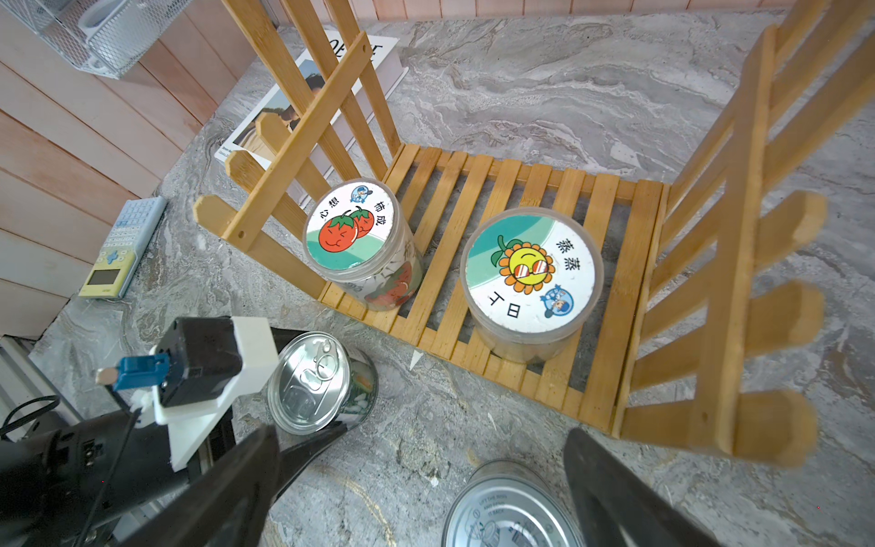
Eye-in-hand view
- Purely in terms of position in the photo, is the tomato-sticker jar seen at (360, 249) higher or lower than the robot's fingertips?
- Higher
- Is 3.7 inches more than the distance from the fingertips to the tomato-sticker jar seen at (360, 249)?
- No
